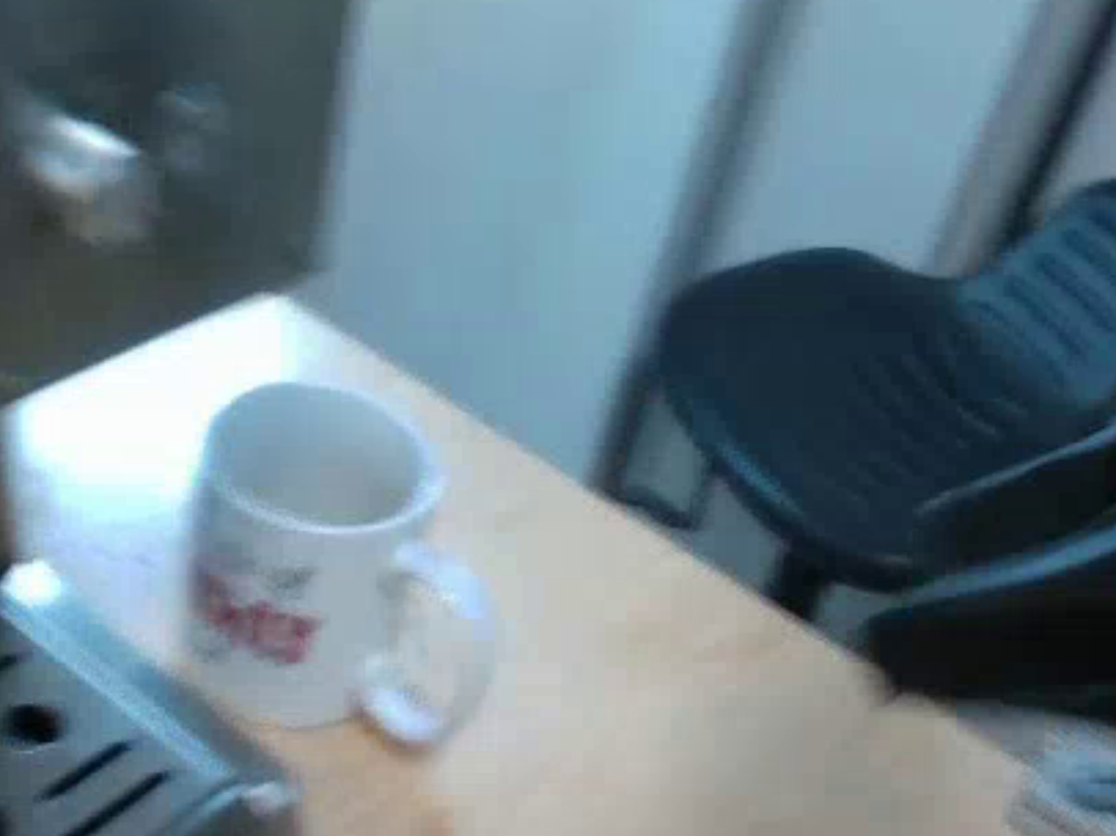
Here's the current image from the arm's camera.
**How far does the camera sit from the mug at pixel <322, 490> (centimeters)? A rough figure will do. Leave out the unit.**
60

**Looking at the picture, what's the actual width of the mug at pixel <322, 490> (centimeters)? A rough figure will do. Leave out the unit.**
9

